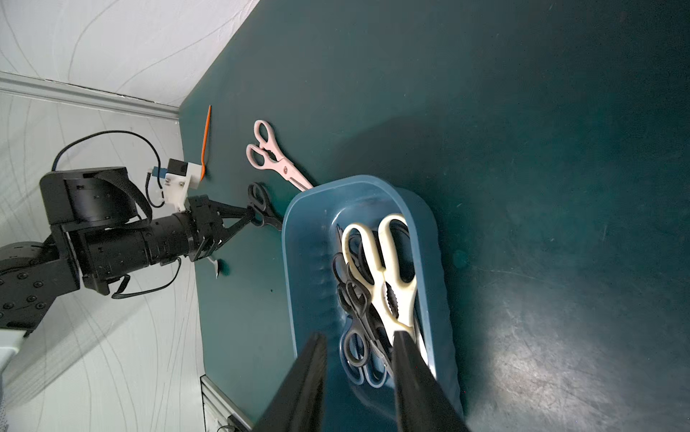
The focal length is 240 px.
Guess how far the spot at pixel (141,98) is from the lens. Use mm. 629 mm
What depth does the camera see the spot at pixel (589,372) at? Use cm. 16.2 cm
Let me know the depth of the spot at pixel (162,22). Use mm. 427 mm
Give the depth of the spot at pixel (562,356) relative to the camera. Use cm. 17.0 cm
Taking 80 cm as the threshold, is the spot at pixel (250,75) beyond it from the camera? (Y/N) N
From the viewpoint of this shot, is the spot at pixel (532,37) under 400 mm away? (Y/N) Y
